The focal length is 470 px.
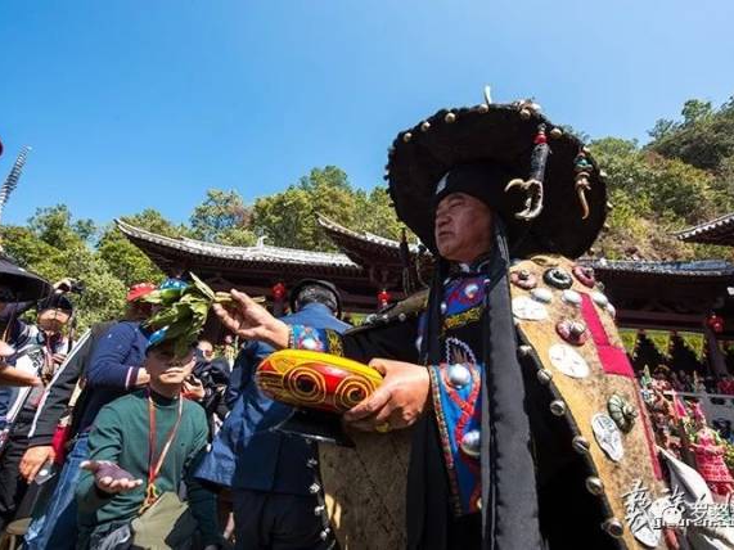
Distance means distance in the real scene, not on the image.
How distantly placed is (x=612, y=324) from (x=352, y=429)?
1028mm

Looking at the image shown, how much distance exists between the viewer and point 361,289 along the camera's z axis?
1408 centimetres

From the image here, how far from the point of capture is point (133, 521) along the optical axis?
2.09m

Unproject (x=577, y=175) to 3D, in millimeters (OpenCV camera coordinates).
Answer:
(763, -361, 1693)

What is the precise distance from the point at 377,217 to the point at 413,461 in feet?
135

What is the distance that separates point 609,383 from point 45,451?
11.1 feet

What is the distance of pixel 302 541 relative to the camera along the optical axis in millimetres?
2381

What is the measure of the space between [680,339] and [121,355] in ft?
62.9

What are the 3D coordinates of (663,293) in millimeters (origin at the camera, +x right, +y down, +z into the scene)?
(8566, 536, 13504)

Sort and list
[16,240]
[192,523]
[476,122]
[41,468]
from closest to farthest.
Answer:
[476,122] < [192,523] < [41,468] < [16,240]

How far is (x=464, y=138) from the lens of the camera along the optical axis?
1852mm

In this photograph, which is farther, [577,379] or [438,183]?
[438,183]

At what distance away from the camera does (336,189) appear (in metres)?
43.6

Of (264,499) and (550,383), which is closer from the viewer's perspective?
(550,383)

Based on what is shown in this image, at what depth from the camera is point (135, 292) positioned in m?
3.42

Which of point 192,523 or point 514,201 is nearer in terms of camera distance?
point 514,201

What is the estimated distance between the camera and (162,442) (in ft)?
8.31

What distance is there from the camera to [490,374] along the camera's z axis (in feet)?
4.44

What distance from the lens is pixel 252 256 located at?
12.7 metres

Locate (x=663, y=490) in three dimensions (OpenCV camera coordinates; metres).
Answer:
(0.82, 0.60, 1.30)

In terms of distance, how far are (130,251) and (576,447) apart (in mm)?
40766

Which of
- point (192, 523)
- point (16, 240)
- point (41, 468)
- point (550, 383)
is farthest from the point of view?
point (16, 240)

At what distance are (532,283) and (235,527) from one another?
6.59 feet
